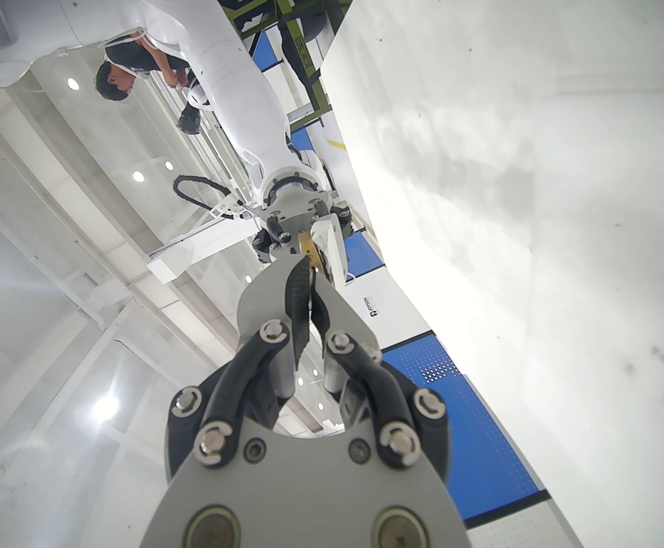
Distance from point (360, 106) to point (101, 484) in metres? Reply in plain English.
I'd say 3.89m.
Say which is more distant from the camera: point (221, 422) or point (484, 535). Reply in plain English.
Point (484, 535), by depth.
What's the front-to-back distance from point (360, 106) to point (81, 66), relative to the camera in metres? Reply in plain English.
2.74m, approximately.
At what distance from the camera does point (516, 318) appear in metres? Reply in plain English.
Point (516, 318) sits about 0.23m away.
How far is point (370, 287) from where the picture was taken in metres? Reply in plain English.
Approximately 3.48m.
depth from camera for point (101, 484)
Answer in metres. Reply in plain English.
Close to 2.34m.
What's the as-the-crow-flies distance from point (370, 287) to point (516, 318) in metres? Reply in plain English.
About 3.30m, straight-line.
